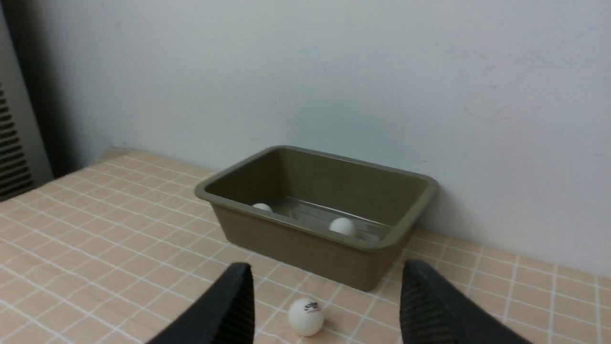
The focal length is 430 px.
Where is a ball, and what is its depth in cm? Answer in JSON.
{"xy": [306, 318], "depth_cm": 47.3}
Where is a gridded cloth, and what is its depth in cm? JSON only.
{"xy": [117, 251], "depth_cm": 65.0}
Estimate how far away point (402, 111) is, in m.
0.65
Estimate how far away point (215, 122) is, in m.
0.85
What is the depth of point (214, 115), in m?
0.85
